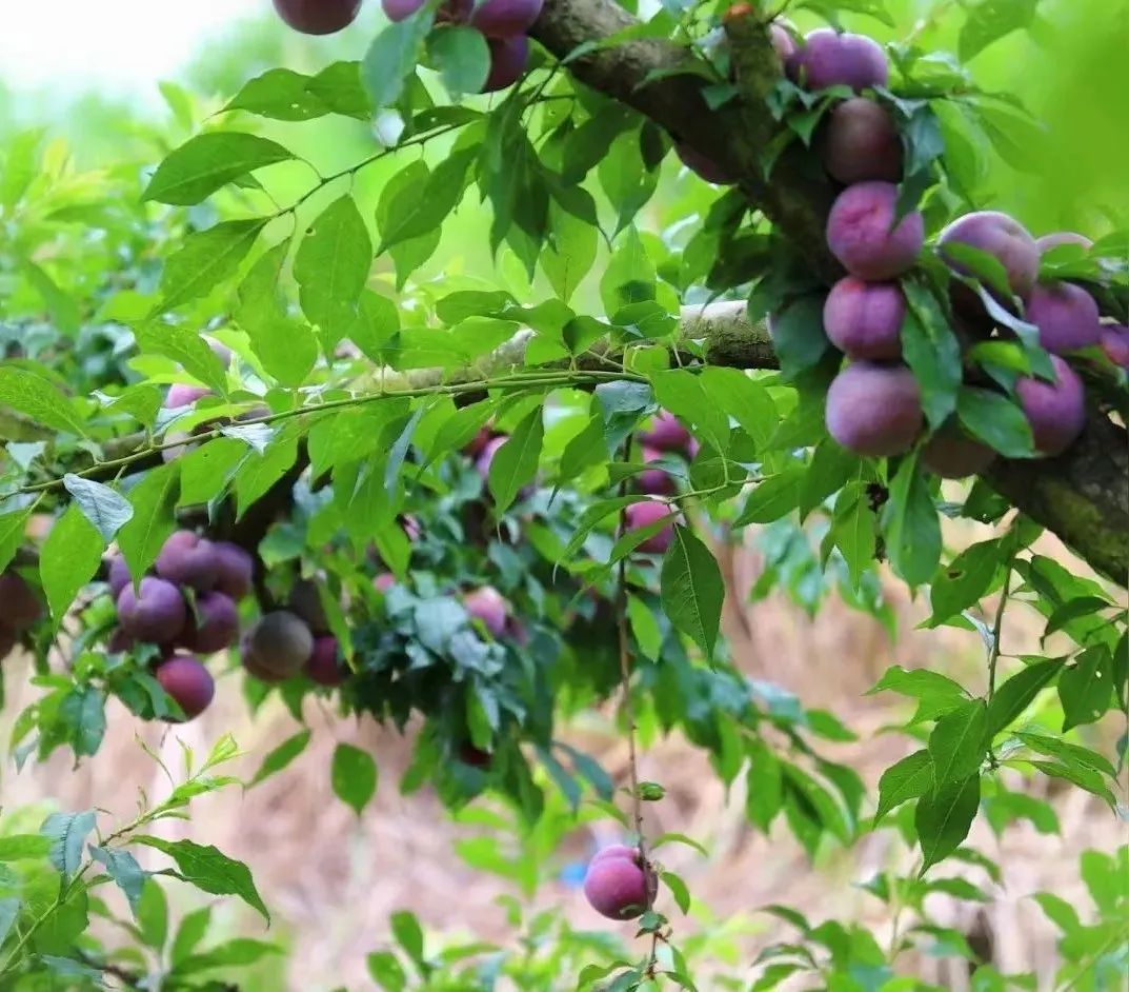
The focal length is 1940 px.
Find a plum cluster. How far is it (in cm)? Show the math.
Pixel: (183, 611)
Endpoints: (169, 695), (197, 535)
Span in pixels = √((197 − 169)² + (695 − 535)²) = 162 px
Physical span ≈ 11.6 cm
Depth = focal length × physical span ÷ span in pixels = 1940 × 11.6 ÷ 162 = 138.9 cm
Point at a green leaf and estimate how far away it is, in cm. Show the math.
Pixel: (334, 268)
Endpoints: (326, 351), (342, 197)
Span in pixels = √((342 − 326)² + (351 − 197)²) = 155 px
Physical span ≈ 7.6 cm
Depth = focal length × physical span ÷ span in pixels = 1940 × 7.6 ÷ 155 = 95.1 cm
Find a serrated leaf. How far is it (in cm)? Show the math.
Pixel: (210, 165)
Endpoints: (142, 196), (277, 142)
Span in pixels = √((277 − 142)² + (196 − 142)²) = 145 px
Physical span ≈ 7.2 cm
Depth = focal length × physical span ÷ span in pixels = 1940 × 7.2 ÷ 145 = 96.3 cm
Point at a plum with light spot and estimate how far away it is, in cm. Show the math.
Pixel: (994, 245)
Endpoints: (948, 225), (1037, 268)
Span in pixels = √((1037 − 948)² + (268 − 225)²) = 99 px
Physical span ≈ 4.3 cm
Depth = focal length × physical span ÷ span in pixels = 1940 × 4.3 ÷ 99 = 84.3 cm
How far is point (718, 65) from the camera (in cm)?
87.6
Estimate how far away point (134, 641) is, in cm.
137.9
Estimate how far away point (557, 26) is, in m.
0.888
